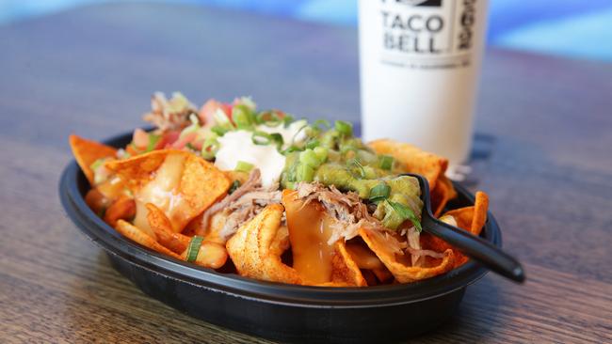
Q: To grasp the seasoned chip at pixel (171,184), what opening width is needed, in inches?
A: The true width of the seasoned chip at pixel (171,184) is 1.8 in.
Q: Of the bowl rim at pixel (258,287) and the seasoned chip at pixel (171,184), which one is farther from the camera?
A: When the seasoned chip at pixel (171,184) and the bowl rim at pixel (258,287) are compared by camera distance, the farther is the seasoned chip.
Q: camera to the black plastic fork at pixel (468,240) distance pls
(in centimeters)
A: From the lens, the black plastic fork at pixel (468,240) is about 55.4 cm away.
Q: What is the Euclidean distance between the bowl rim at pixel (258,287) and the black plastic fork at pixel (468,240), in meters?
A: The distance of the bowl rim at pixel (258,287) from the black plastic fork at pixel (468,240) is about 0.104 m.
